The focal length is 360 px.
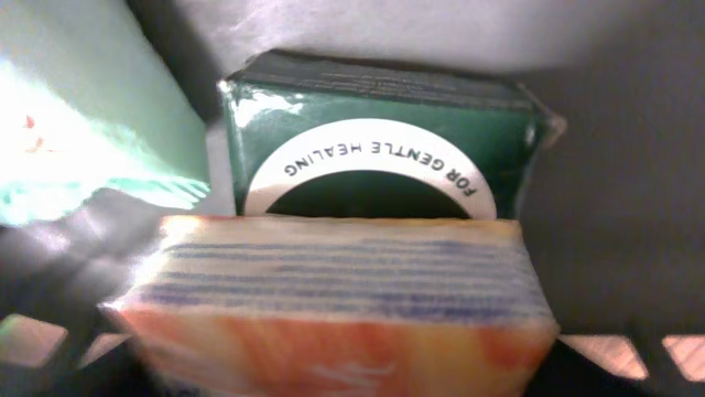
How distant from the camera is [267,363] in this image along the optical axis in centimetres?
6.2

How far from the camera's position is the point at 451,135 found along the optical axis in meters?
0.068

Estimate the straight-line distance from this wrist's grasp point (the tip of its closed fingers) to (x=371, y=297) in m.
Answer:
0.041

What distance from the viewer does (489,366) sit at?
0.060 m

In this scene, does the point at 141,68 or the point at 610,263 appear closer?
the point at 141,68

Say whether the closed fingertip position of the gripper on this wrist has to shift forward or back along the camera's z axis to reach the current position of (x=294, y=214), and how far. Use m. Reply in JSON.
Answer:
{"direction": "back", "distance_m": 0.018}

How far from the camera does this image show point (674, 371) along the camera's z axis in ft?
0.328

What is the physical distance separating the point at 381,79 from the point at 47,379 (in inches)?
4.90

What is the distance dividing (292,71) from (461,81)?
0.037m

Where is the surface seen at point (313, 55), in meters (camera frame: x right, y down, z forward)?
(-0.010, -0.033, 0.082)

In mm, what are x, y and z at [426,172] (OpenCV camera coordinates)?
(14, -5, 72)

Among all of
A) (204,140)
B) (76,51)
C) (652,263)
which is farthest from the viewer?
(652,263)

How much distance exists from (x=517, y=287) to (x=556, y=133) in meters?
0.048

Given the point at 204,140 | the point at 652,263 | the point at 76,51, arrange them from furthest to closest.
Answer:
the point at 652,263, the point at 204,140, the point at 76,51

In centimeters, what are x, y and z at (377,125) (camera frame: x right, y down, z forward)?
(0.4, -1.4, 6.8)

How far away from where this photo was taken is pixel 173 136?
7.5 centimetres

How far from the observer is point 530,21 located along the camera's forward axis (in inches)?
3.01

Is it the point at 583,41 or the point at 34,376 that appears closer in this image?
the point at 583,41

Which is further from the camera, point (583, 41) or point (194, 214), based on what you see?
point (194, 214)

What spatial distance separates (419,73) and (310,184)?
3.6 centimetres

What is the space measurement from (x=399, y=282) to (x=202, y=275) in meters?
0.034

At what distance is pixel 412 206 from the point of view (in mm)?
76

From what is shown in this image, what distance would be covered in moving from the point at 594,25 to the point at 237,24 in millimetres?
78

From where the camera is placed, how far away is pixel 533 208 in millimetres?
101

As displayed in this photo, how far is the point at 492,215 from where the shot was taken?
0.251 feet

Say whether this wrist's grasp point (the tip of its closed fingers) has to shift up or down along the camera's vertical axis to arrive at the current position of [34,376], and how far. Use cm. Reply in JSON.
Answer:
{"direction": "down", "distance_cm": 1.7}

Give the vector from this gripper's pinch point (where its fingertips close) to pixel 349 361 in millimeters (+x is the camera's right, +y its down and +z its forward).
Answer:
(0, -6, -35)
